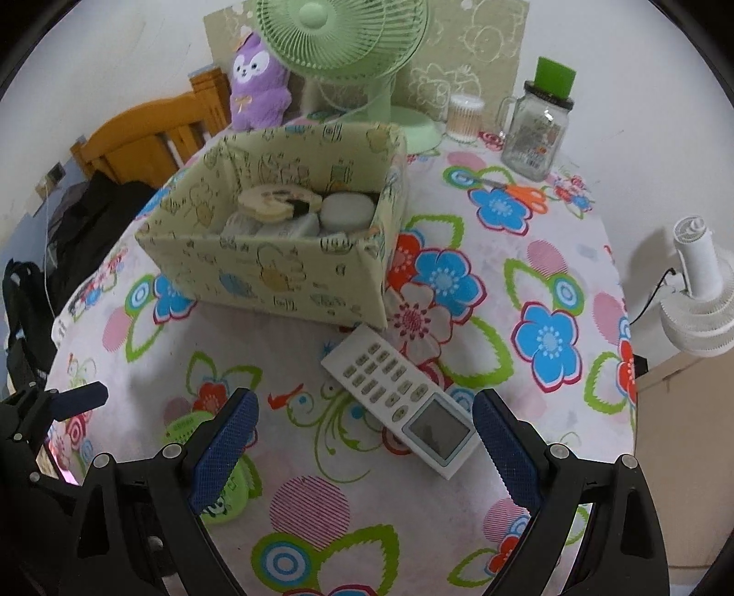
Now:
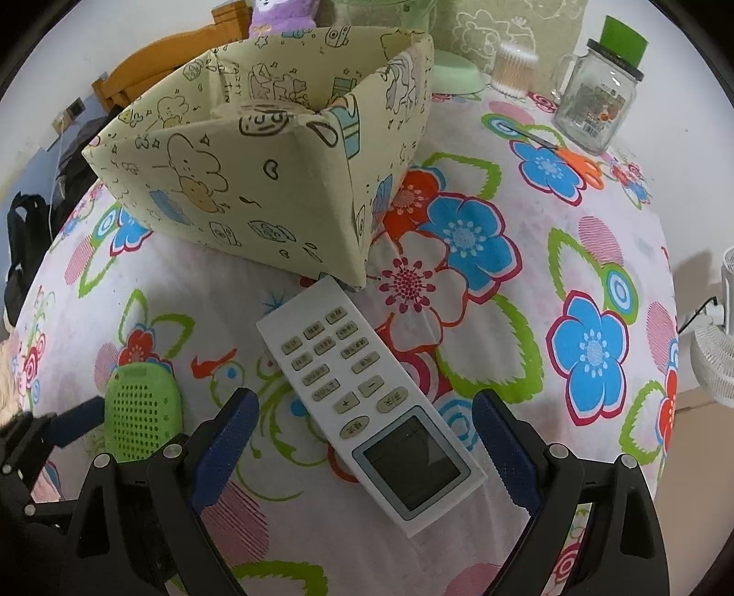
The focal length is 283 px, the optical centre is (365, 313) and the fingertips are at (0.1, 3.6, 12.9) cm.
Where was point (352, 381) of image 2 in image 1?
[393, 386]
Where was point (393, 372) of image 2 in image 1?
[416, 376]
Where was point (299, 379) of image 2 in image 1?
[359, 391]
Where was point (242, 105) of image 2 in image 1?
[262, 193]
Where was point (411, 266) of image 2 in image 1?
[412, 308]
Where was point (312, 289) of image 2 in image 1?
[354, 334]
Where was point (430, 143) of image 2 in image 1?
[407, 208]
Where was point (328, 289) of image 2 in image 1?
[365, 332]
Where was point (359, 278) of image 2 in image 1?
[384, 323]
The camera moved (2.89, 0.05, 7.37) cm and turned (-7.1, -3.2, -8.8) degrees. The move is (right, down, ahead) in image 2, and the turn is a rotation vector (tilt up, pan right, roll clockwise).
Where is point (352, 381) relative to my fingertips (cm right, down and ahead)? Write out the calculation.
Same point in image 1: (393, 386)
Lens distortion: small
With the camera's turn undone = (393, 386) rotated by (7.1, 3.2, 8.8) degrees = (399, 355)
Shift in x = 399 - 352 = 47 px
Pixels from centre = 399 - 365 = 34 px
Depth = (focal length * move right - pixels from centre * move ahead) / shift = (283 * 2.89 - 34 * 7.37) / 47 = (817.87 - 250.58) / 47 = 567.29 / 47 = 12.1 cm
Right of the camera = (x - centre x) * depth / focal length = (352 - 365) * 12.1 / 283 = -0.6 cm
Down from the camera = (y - centre y) * depth / focal length = (381 - 313) * 12.1 / 283 = 2.9 cm
From the fingertips = (right, down, depth) - fingertips = (-0.6, 2.9, 12.1) - (0.1, 3.6, 12.9) = (-0.7, -0.7, -0.8) cm
Between the fingers? yes
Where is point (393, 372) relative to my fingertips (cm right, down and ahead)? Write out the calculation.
Same point in image 1: (416, 376)
Lens distortion: small
With the camera's turn undone = (416, 376) rotated by (7.1, 3.2, 8.8) degrees = (424, 349)
Shift in x = 424 - 393 = 31 px
Pixels from centre = 424 - 365 = 59 px
Depth = (focal length * move right - pixels from centre * move ahead) / shift = (283 * 2.89 - 59 * 7.37) / 31 = (817.87 - 434.83) / 31 = 383.04 / 31 = 12.4 cm
Right of the camera = (x - centre x) * depth / focal length = (393 - 365) * 12.4 / 283 = 1.2 cm
Down from the camera = (y - centre y) * depth / focal length = (372 - 313) * 12.4 / 283 = 2.6 cm
From the fingertips = (right, down, depth) - fingertips = (1.2, 2.6, 12.4) - (0.1, 3.6, 12.9) = (1.1, -1.0, -0.5) cm
Between the fingers? maybe
